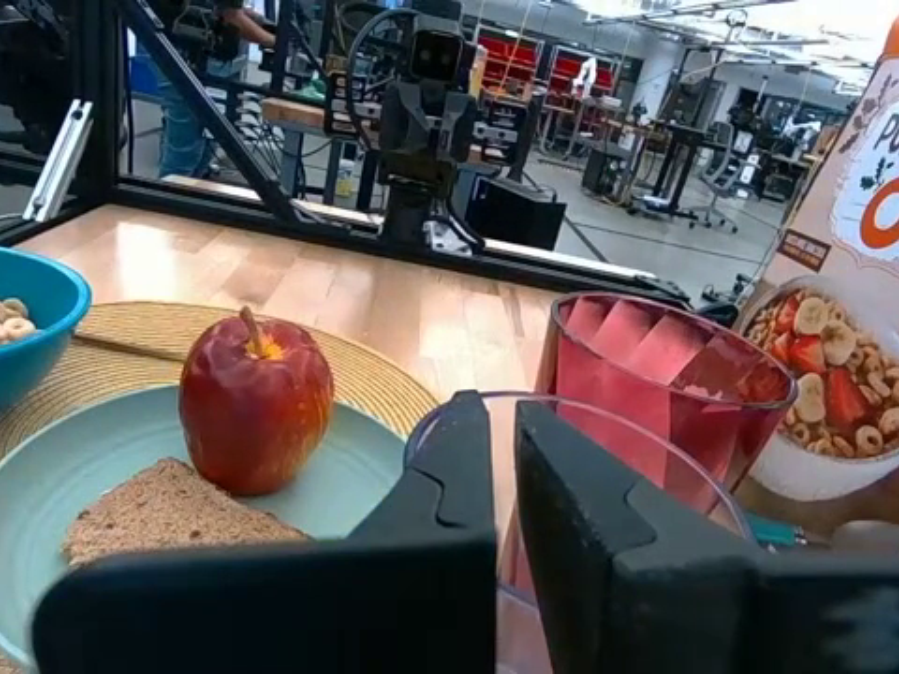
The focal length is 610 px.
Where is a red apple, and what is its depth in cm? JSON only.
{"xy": [255, 392], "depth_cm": 27.5}
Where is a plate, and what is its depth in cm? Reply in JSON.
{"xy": [109, 440], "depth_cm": 29.0}
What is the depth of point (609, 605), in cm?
5.6
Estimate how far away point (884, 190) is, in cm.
33.6
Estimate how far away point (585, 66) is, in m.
4.125
